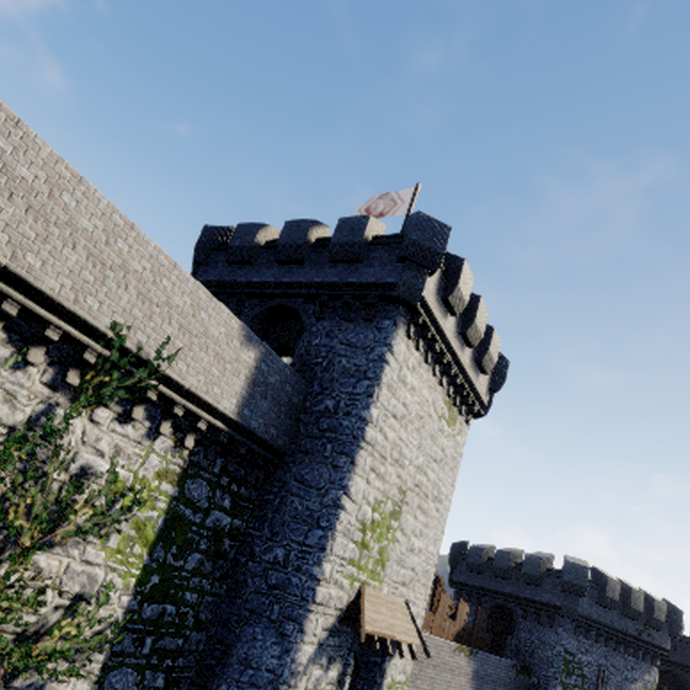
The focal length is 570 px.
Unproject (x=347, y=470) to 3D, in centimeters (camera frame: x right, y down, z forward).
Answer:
(6, 389, 1740)

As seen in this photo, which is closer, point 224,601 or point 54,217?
point 54,217

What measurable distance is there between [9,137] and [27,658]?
409 inches

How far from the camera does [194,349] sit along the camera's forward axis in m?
14.7

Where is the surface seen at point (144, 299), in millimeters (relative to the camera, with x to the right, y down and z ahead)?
(-4723, -1044, 13255)

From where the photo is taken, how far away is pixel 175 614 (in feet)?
50.3

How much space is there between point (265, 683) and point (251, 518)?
4722mm

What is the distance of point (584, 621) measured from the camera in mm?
34441

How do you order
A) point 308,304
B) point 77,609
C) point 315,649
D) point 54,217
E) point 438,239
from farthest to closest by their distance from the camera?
point 308,304 → point 438,239 → point 315,649 → point 77,609 → point 54,217

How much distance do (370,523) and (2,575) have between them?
10.8 meters

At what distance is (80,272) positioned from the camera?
11.8 meters

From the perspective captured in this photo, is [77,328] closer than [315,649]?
Yes

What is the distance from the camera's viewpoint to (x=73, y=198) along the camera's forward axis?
11.6 metres

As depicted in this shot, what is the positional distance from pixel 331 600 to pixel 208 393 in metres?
7.25

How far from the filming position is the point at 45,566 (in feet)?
39.2

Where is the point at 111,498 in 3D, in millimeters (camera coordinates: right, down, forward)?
(-5443, 3590, 12887)

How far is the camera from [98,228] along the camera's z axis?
12.1 m

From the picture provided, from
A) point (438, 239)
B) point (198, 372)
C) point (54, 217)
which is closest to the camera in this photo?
point (54, 217)

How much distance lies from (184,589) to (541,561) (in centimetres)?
2798

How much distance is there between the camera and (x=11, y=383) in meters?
11.1

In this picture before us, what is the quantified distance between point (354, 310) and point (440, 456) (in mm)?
7630

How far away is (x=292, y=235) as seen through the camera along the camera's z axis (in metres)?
22.2

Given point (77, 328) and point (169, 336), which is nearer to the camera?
point (77, 328)
